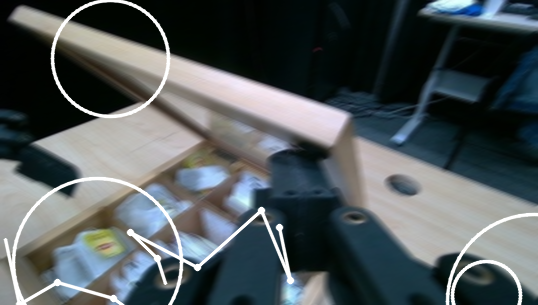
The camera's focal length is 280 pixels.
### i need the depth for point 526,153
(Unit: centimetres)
176.2

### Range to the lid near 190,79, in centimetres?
10.5

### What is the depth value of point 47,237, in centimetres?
24.6

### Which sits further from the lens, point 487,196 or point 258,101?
point 487,196

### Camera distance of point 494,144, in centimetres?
182.7

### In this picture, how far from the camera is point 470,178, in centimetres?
153.3

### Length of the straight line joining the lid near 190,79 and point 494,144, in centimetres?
230.9

